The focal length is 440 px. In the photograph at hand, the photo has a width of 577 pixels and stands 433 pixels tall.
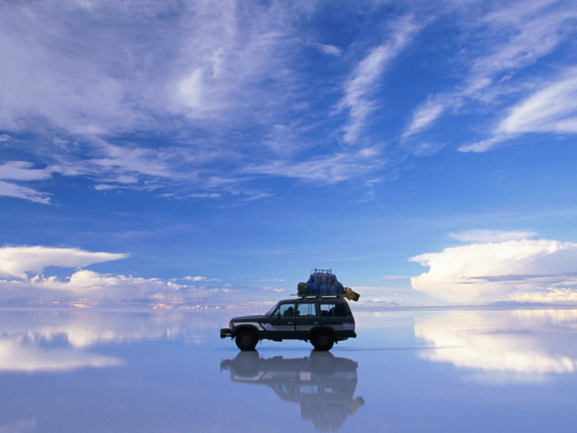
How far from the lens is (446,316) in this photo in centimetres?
5900

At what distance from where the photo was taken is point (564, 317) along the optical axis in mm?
47276

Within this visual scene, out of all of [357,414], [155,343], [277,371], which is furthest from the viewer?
[155,343]

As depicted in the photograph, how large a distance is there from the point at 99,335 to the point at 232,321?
420 inches

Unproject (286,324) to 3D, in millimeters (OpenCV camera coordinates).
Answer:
(-60, 4672, 18756)

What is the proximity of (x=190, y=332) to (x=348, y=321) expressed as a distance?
13083mm

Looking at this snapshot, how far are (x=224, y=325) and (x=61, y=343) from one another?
61.3ft

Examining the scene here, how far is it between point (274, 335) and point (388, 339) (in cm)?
719

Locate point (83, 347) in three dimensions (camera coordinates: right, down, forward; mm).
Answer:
(-8787, 5667, 18833)

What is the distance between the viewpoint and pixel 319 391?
1023cm

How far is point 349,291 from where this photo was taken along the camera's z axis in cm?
1982

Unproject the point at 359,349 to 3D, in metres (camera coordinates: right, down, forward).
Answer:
(3.07, 5.73, 18.71)

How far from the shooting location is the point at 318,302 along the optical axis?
18.9m

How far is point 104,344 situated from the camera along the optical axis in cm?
2016

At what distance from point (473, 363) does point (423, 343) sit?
6352mm

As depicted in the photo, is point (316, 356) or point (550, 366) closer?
point (550, 366)

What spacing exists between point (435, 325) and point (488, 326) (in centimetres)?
395

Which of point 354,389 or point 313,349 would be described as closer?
point 354,389

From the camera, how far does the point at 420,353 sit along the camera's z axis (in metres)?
16.8

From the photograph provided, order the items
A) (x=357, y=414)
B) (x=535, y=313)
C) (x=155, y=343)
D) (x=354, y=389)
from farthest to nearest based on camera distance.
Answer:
1. (x=535, y=313)
2. (x=155, y=343)
3. (x=354, y=389)
4. (x=357, y=414)

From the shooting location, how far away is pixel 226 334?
18.9 m

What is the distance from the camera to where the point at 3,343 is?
20442 millimetres

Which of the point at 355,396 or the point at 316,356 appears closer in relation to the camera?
the point at 355,396
